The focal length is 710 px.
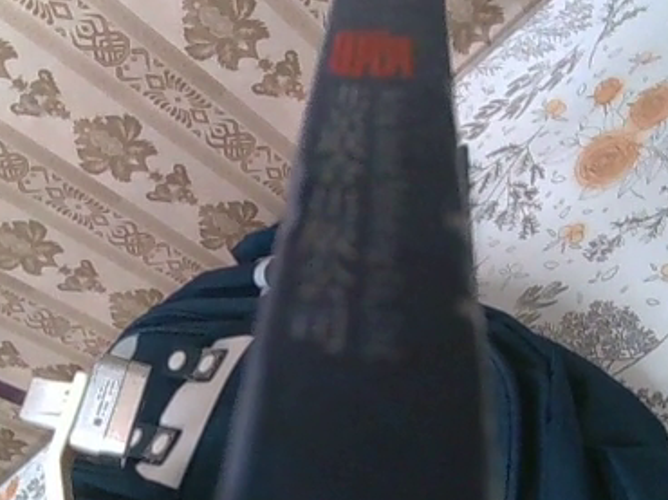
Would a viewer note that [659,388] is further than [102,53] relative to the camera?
No

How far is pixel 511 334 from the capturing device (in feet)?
1.145

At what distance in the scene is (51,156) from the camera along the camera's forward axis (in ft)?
1.959

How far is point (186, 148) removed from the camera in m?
0.618

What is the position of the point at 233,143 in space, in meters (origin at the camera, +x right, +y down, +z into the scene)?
(-0.089, -0.093, 0.624)

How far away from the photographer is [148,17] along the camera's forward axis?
54.1 cm

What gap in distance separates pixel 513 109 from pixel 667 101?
0.115m

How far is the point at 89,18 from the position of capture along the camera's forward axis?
1.750 ft

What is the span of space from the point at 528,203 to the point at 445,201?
16.33 inches

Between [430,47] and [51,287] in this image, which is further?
[51,287]

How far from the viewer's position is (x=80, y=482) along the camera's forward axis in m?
0.473

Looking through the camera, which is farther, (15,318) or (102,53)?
(15,318)

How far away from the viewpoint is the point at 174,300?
1.856ft

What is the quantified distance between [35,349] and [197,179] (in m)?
0.273

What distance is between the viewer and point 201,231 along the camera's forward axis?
2.225 feet

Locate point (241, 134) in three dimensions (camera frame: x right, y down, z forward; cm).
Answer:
(-8.2, -10.0, 61.9)

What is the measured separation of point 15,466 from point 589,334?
71.8 centimetres
